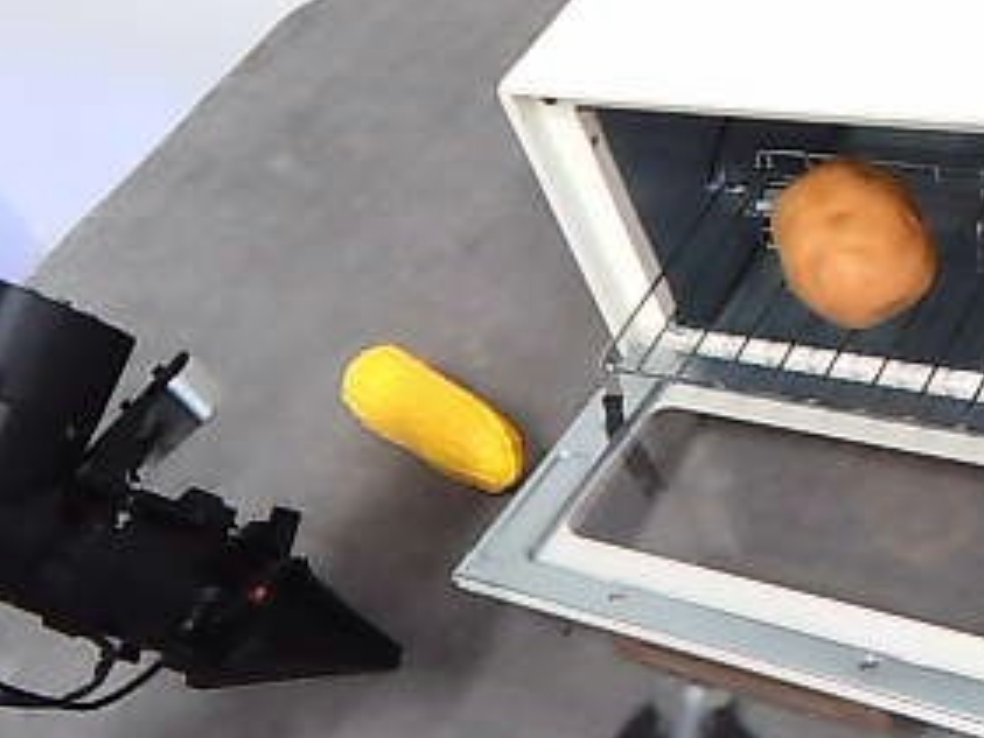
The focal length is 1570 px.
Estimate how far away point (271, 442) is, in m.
0.887
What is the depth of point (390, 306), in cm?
94.3
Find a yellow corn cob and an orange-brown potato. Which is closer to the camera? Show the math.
Yellow corn cob: pixel (400, 396), depth ≈ 81.9 cm
Orange-brown potato: pixel (859, 264), depth ≈ 64.6 cm
Depths: 64.6 < 81.9
Closer: orange-brown potato
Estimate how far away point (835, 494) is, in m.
0.738
